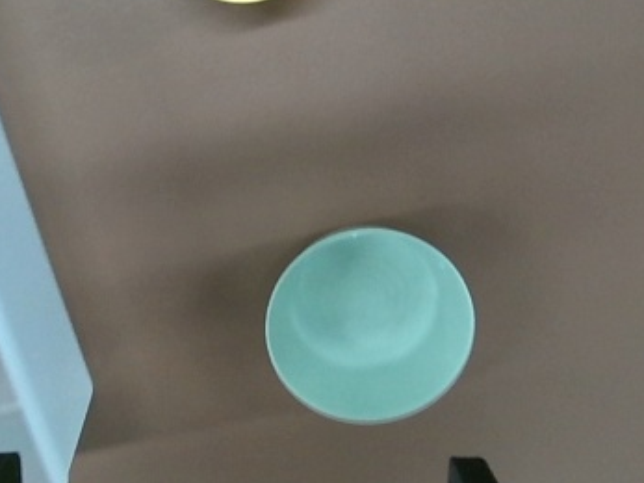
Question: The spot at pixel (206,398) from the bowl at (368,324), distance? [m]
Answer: My estimate is 0.116 m.

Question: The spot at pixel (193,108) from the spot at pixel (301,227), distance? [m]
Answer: My estimate is 0.095 m.

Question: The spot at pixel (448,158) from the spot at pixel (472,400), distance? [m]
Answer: My estimate is 0.164 m.

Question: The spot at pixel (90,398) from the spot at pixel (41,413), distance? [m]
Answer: My estimate is 0.084 m.

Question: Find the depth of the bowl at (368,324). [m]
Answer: 0.460 m, roughly.

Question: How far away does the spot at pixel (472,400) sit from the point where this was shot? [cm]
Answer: The camera is 48.4 cm from the spot at pixel (472,400).

